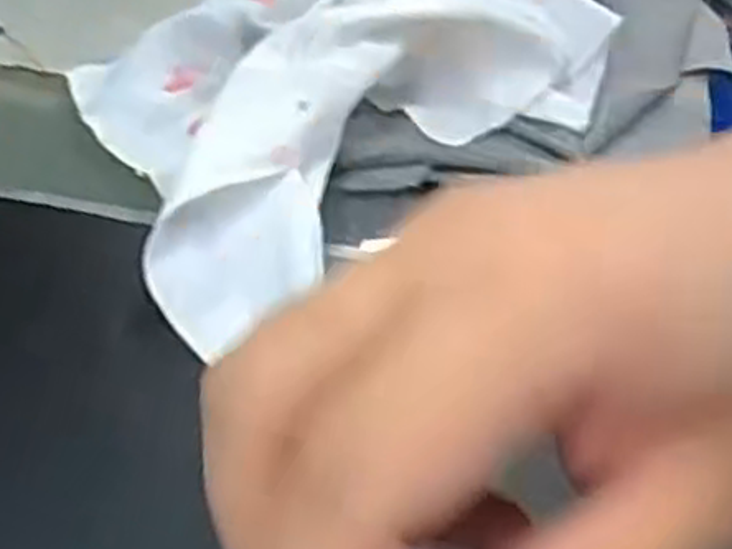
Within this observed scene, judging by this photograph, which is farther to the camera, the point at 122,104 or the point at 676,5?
the point at 676,5

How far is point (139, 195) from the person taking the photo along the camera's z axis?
1.096 ft

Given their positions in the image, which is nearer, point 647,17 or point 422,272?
point 422,272

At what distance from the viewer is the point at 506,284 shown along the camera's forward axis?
17.0 cm

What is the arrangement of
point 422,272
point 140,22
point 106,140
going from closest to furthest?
point 422,272 → point 106,140 → point 140,22

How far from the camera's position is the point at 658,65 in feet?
1.336

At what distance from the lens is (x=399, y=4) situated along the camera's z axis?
14.47 inches

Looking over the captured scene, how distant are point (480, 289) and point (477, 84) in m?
0.207

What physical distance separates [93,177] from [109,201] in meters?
0.013

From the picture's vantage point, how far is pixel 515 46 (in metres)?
0.363

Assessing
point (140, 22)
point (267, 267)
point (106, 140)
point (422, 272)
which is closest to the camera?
point (422, 272)

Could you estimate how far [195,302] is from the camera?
0.301 metres

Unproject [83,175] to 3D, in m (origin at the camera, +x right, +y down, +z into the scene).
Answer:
(-0.082, -0.029, 0.341)

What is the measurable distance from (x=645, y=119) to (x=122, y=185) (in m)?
0.170

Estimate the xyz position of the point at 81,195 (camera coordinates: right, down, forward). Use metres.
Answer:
(-0.081, -0.023, 0.333)

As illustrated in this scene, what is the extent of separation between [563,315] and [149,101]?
22.7 centimetres

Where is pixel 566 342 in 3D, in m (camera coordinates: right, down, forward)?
(0.029, 0.010, 0.167)

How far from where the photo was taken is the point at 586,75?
0.387 meters

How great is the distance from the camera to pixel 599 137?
0.369m

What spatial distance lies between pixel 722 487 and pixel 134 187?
0.205m

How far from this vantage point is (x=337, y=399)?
6.62 inches

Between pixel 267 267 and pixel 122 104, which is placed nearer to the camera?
pixel 267 267

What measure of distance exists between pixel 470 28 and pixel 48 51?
0.144m
